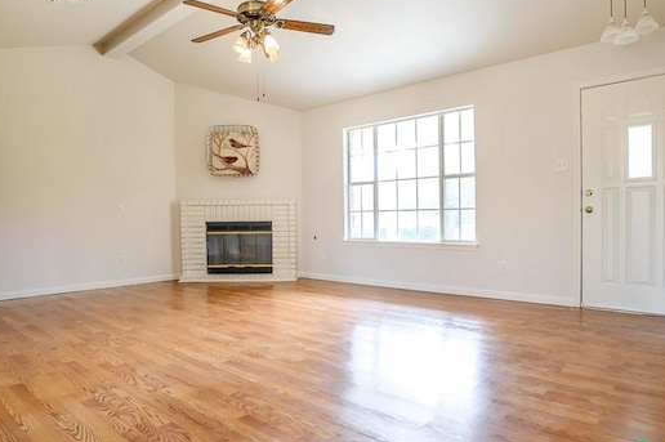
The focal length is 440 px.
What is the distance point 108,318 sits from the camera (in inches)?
159

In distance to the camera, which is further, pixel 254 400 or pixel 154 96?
pixel 154 96

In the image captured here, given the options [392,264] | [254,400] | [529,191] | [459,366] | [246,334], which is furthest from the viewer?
[392,264]

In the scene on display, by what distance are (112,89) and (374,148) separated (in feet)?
11.6

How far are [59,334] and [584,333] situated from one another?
4060mm

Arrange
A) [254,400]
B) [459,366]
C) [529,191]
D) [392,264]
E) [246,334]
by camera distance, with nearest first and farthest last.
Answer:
[254,400], [459,366], [246,334], [529,191], [392,264]

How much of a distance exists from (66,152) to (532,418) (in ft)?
18.4

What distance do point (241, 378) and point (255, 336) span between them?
2.83 ft

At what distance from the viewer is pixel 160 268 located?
6.27 m

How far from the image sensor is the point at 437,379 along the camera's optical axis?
2.50 metres

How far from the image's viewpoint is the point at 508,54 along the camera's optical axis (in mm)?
4405

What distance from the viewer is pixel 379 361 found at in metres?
2.81

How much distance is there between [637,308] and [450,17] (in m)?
3.07

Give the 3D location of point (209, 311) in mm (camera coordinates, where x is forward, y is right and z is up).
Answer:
(4343, -1193, -871)

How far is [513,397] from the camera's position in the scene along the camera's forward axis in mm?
2244

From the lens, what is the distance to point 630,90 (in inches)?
153

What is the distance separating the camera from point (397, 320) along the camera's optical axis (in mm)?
3877

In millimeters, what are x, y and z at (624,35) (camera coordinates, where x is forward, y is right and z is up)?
(3050, 2040, 1298)

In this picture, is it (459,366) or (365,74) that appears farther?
(365,74)

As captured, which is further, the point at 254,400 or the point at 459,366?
the point at 459,366

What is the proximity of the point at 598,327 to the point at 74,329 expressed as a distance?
4.23 metres

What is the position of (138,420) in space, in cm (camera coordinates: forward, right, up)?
(206, -88, -91)

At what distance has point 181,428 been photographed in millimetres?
1976
